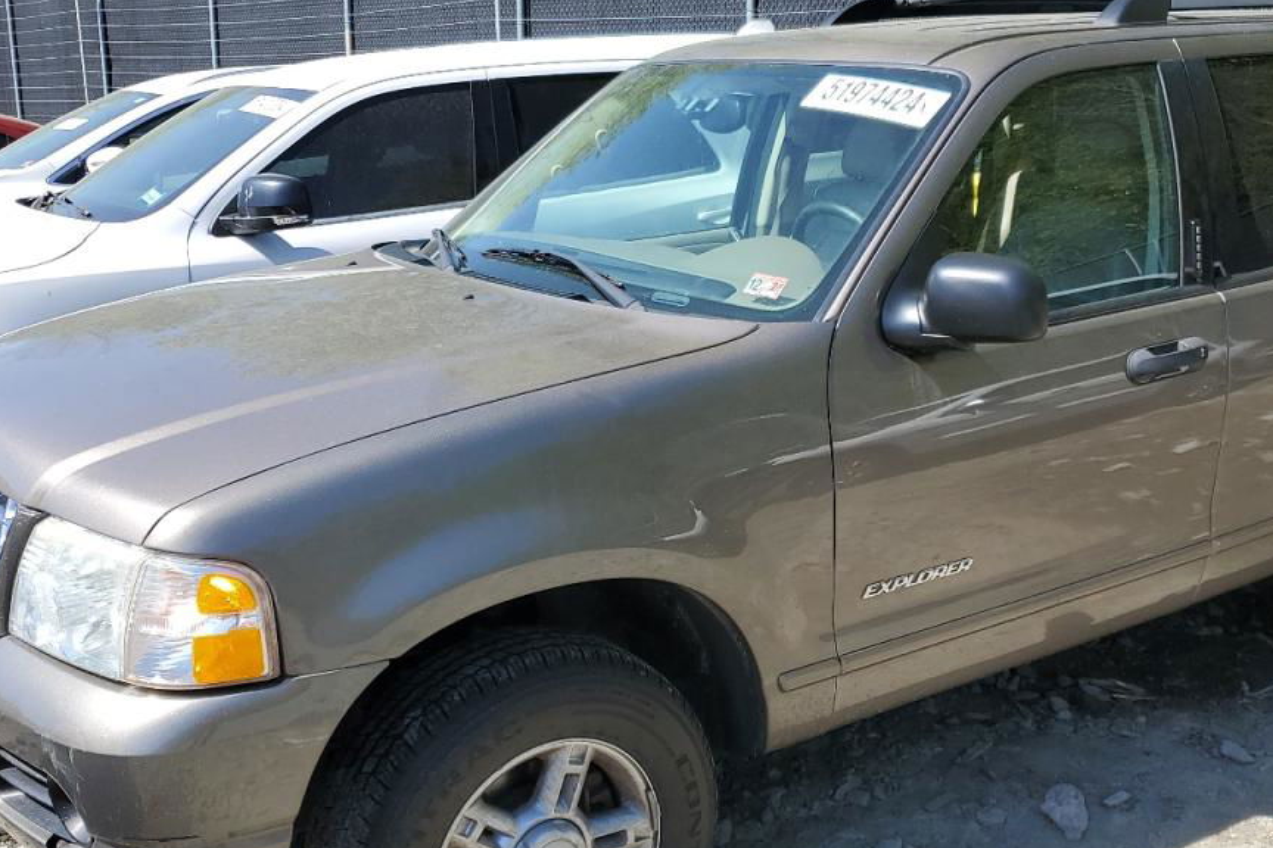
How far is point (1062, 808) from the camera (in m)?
3.915
